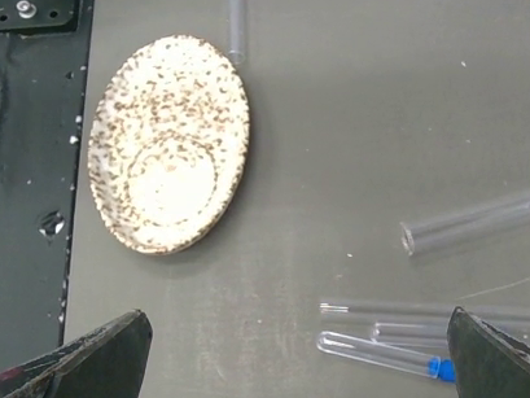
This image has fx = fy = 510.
How much space is there between your fingertips and the long thin tube at (237, 34) in cm? Reply in plain English.
Answer: Distance from the fingertips to the long thin tube at (237, 34): 31.3cm.
How far are the tips of the gripper jaws from the speckled plate at (169, 138) in cm? Reply in plain English.
Answer: The separation between the fingertips and the speckled plate at (169, 138) measures 25.8cm.
